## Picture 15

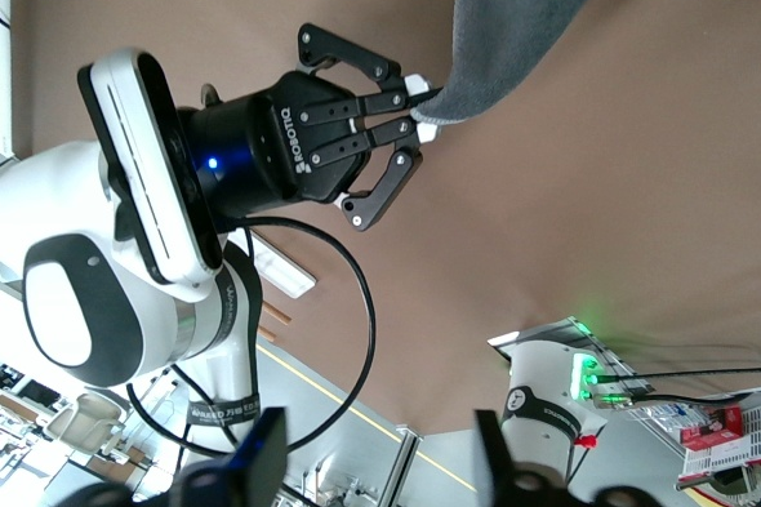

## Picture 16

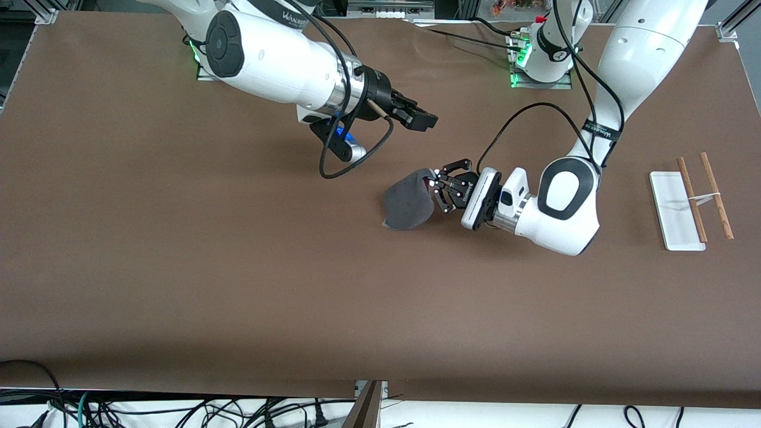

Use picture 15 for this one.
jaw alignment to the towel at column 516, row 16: 7.6 cm to the right, then 18.9 cm up
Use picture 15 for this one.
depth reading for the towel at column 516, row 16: 31.3 cm
